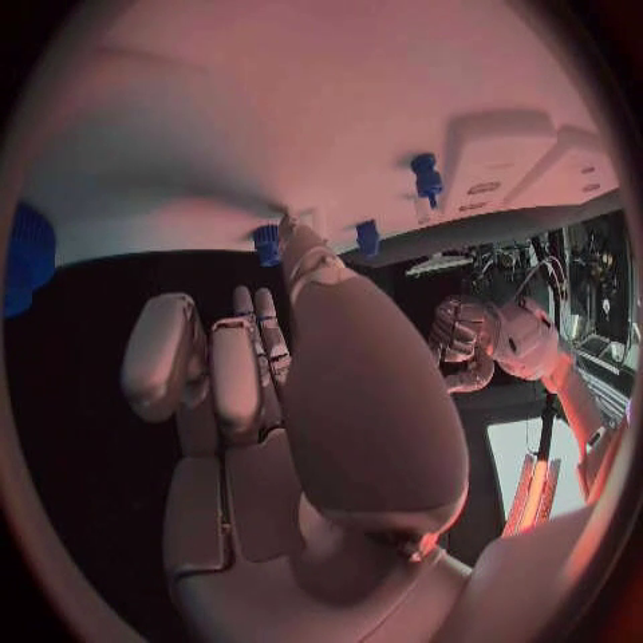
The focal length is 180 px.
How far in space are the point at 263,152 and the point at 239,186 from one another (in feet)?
0.071

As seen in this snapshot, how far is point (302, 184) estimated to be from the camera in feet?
0.265

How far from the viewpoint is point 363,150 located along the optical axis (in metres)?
0.062

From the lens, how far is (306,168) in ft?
0.226

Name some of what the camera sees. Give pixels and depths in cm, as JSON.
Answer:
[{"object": "board", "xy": [268, 134], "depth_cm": 4.6}]

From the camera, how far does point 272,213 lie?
10.4cm

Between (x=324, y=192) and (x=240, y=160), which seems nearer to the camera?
(x=240, y=160)

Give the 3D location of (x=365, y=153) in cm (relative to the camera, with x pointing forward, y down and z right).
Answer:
(6.4, -5.9, 2.1)

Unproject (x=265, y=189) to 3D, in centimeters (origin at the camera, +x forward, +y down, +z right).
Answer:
(7.7, -5.2, -2.5)

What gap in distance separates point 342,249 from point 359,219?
102mm

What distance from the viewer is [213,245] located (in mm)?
121

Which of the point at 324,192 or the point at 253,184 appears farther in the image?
the point at 324,192

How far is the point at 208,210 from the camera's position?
0.077 meters

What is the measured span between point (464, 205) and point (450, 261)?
1.417m

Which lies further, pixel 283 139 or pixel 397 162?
pixel 397 162

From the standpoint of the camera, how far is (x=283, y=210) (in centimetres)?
10.4

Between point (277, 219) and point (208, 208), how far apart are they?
0.159 feet

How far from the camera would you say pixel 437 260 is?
121.5 centimetres
